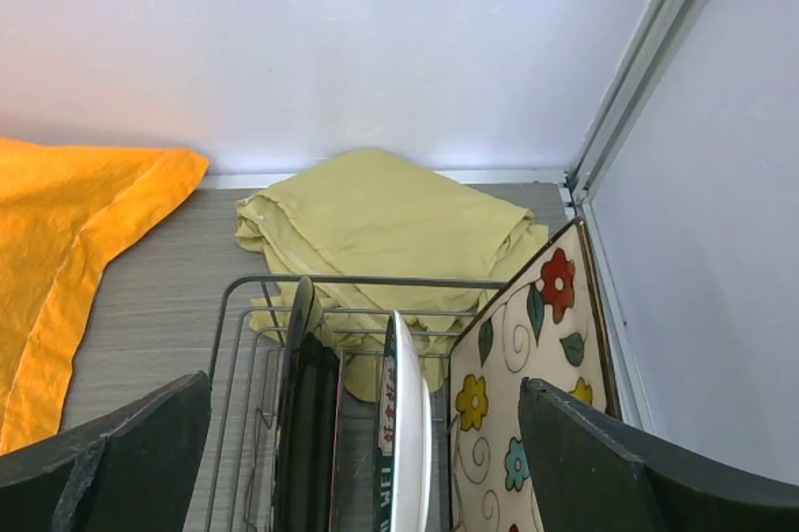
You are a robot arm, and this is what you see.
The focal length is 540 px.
Sideways distance, fingertips to the brown dark-rimmed plate at <298, 476>? Reply in plain English. Answer: Roughly 0.031 m to the left for the brown dark-rimmed plate at <298, 476>.
Sideways distance, fingertips to the square cream floral plate at <493, 453>? Reply in plain English. Answer: Roughly 0.091 m to the right for the square cream floral plate at <493, 453>.
tcp to the brown dark-rimmed plate at <298, 476> along the approach axis, how far
Tell me briefly. Answer: Approx. 0.025 m.
fingertips to the square cream floral plate at <493, 453>, forward component along the tool axis only? Tell me briefly. Answer: 0.094 m forward.
